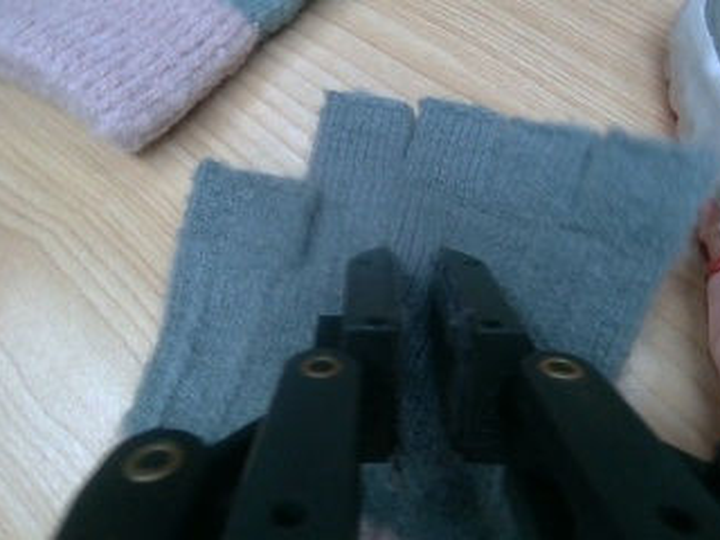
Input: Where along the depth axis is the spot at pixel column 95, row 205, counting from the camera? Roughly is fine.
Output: approximately 132 millimeters
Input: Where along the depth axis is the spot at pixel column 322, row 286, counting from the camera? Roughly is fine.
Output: approximately 97 millimeters
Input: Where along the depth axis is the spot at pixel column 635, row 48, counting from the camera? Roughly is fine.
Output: approximately 145 millimeters
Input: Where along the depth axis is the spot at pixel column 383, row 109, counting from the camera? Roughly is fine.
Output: approximately 112 millimeters
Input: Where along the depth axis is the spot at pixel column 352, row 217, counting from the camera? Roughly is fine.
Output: approximately 101 millimeters
